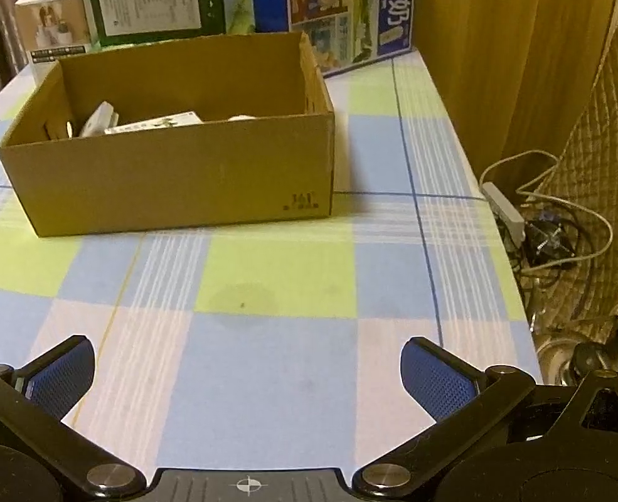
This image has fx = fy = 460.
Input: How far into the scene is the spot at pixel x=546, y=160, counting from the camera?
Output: ~104.6cm
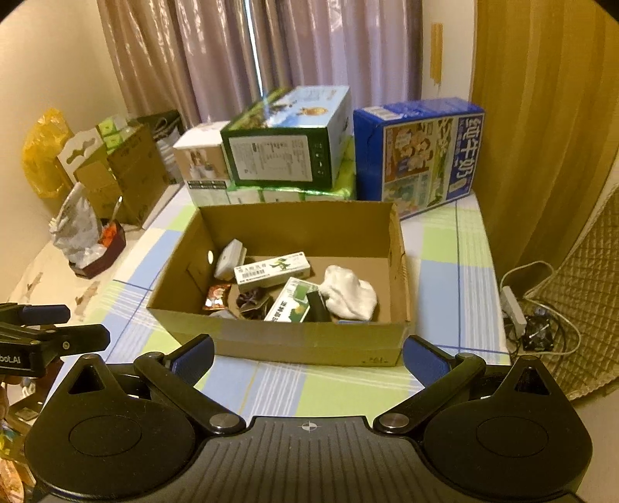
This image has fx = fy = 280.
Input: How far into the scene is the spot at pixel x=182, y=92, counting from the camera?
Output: ~132.7cm
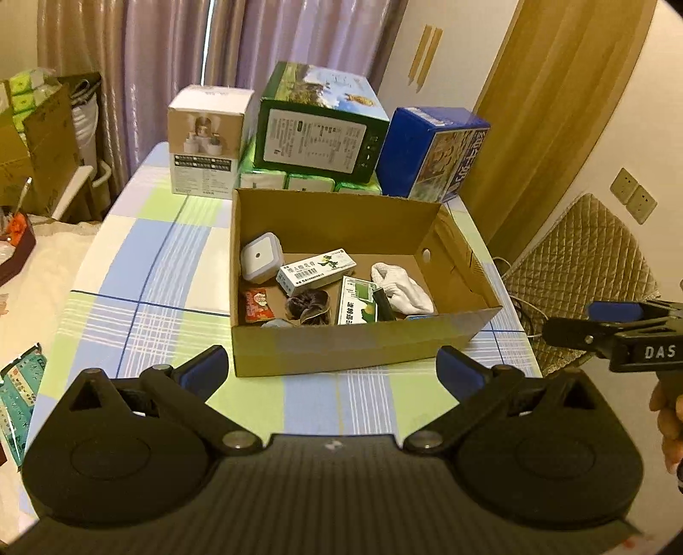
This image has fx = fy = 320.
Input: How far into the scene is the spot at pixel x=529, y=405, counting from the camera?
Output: ~7.6cm
